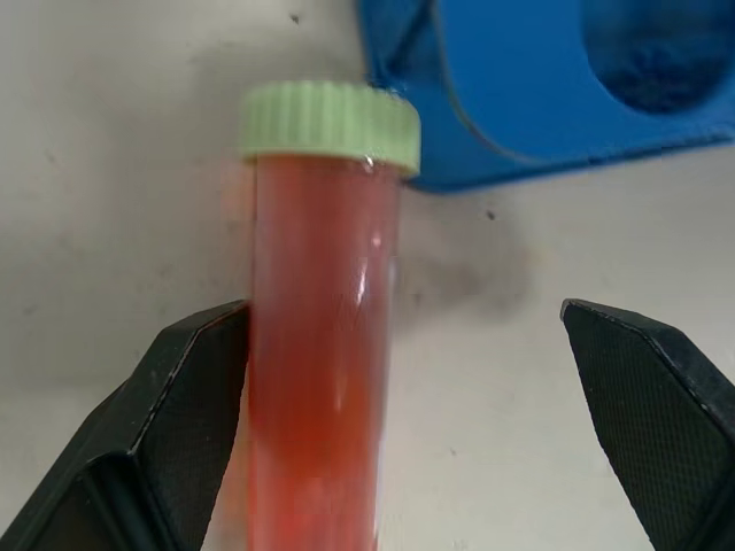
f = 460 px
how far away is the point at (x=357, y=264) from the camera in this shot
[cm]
8.4
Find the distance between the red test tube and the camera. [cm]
8.5
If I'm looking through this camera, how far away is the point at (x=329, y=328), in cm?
8.3
